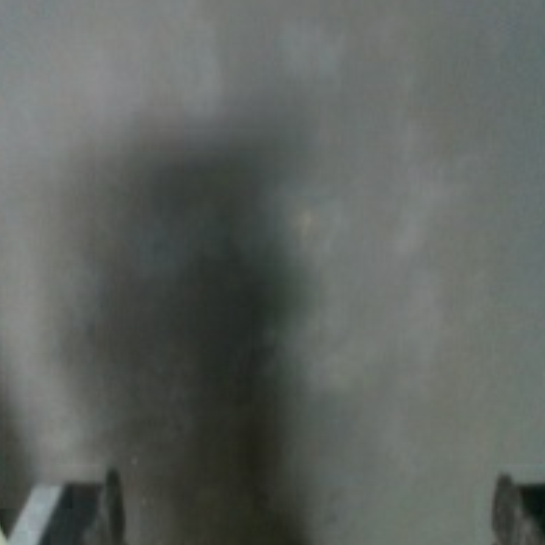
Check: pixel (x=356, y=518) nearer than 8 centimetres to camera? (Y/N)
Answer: N
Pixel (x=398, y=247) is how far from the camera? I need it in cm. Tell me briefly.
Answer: In camera coordinates, pixel (x=398, y=247) has a depth of 14.3 centimetres.
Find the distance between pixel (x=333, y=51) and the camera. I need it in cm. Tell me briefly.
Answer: Looking through the camera, pixel (x=333, y=51) is about 12.0 centimetres away.
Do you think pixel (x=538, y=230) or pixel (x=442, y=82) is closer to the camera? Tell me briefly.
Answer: Of the two, pixel (x=538, y=230) and pixel (x=442, y=82), the one nearest the camera is pixel (x=442, y=82).
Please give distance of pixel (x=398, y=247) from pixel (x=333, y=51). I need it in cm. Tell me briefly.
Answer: Going straight from pixel (x=398, y=247) to pixel (x=333, y=51) covers 4.5 centimetres.
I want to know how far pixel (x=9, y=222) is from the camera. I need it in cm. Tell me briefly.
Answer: Relative to the camera, pixel (x=9, y=222) sits at a depth of 12.2 centimetres.
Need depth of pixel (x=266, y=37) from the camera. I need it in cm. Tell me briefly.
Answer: Pixel (x=266, y=37) has a depth from the camera of 11.6 centimetres.
